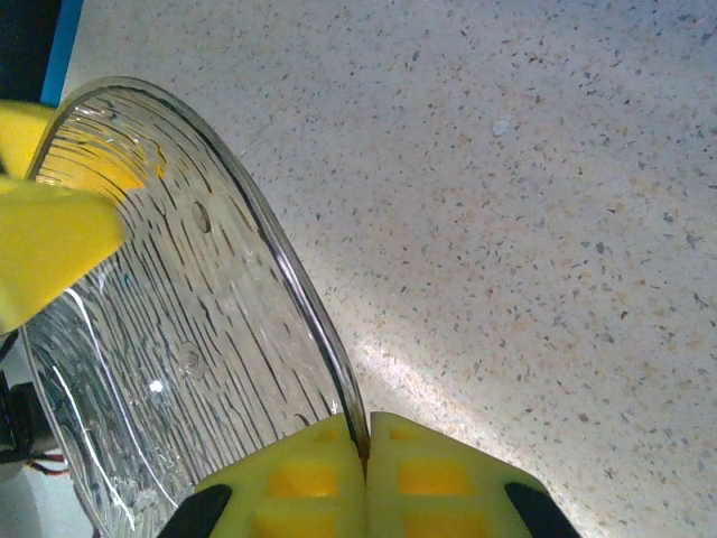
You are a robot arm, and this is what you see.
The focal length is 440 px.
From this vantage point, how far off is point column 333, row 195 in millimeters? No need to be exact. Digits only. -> 264
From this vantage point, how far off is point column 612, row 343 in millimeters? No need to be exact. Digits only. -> 184
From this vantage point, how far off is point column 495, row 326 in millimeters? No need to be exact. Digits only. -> 211
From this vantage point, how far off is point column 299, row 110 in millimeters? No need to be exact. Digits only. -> 278
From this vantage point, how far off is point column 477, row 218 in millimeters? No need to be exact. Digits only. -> 215
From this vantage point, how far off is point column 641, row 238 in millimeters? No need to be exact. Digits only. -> 177
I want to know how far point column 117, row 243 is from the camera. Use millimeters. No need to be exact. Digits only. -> 129
